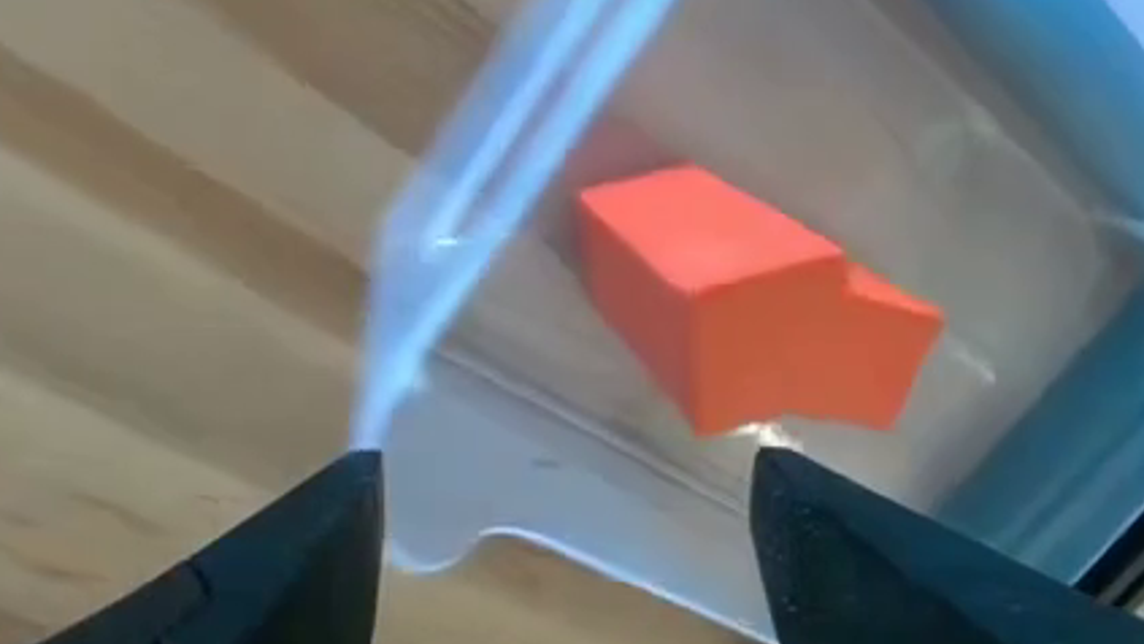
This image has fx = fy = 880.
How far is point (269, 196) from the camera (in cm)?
18.9
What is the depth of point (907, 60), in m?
0.210
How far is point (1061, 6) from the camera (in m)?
0.188
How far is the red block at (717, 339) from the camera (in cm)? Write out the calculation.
Actual span ≈ 4.0 cm
Edge pixels: (678, 408), (787, 218)
Apparent span = √((787 − 678)² + (408 − 218)²) = 219 px
Depth = focal length × actual span ÷ apparent span = 880 × 4.0 ÷ 219 = 16.1 cm
